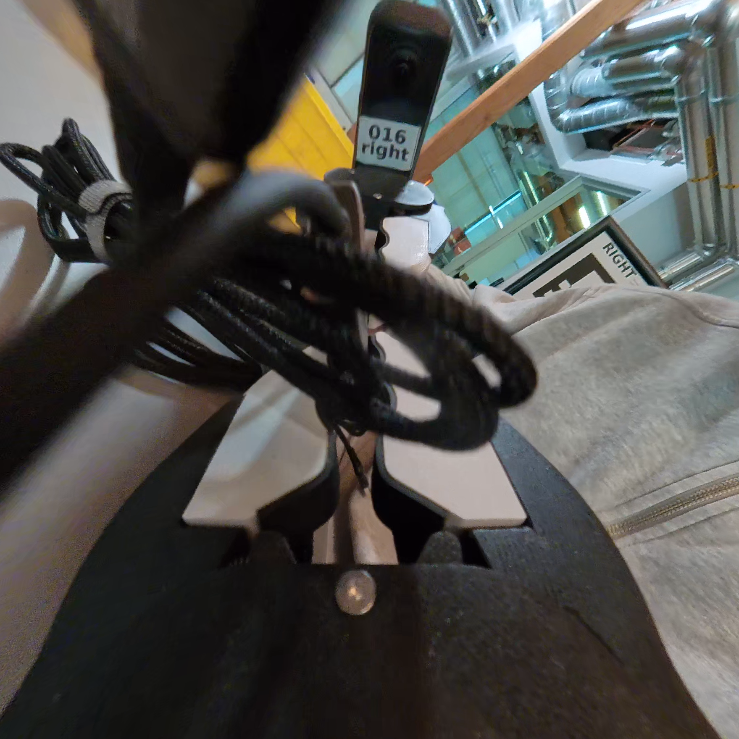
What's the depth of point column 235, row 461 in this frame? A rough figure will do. Estimated at 7 cm.
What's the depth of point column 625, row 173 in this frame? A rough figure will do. Estimated at 301 cm.
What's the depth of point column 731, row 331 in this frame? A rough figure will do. Estimated at 28 cm.
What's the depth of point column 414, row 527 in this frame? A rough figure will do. Estimated at 7 cm.
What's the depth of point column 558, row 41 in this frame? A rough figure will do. Estimated at 215 cm.
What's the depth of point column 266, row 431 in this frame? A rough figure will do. Estimated at 8 cm.
